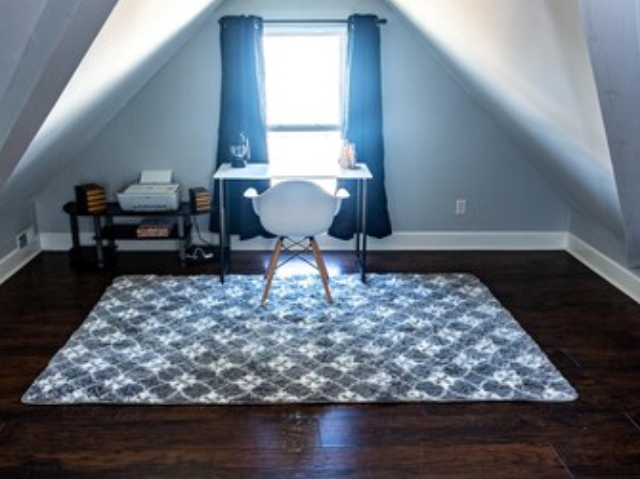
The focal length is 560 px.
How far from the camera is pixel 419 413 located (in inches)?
95.7

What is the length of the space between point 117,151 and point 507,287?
299 cm

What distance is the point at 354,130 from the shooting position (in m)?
4.20

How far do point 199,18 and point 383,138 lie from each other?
62.7 inches

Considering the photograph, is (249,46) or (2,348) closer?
(2,348)

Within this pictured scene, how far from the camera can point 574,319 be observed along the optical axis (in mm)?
3287

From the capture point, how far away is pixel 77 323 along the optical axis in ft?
10.6

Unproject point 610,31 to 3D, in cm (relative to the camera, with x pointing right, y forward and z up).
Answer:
(79, 149, 57)

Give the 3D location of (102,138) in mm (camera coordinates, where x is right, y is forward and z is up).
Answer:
(-1664, 4223, 782)

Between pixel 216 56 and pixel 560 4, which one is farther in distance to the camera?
pixel 216 56

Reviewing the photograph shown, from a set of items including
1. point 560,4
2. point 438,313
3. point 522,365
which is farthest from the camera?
point 438,313

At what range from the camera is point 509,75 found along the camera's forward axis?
2.62m

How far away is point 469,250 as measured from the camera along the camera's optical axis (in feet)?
14.6

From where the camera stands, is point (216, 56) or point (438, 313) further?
point (216, 56)

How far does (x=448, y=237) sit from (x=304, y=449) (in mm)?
2638

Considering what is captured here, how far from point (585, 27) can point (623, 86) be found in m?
0.29

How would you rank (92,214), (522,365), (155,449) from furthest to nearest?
(92,214) > (522,365) > (155,449)

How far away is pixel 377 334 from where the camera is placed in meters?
3.09

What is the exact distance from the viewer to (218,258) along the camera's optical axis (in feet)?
14.2

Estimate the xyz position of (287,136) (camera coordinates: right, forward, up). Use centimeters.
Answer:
(-26, 438, 82)

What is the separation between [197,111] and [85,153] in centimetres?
92

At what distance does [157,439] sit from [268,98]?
274cm

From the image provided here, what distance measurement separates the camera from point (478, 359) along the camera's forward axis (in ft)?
9.30
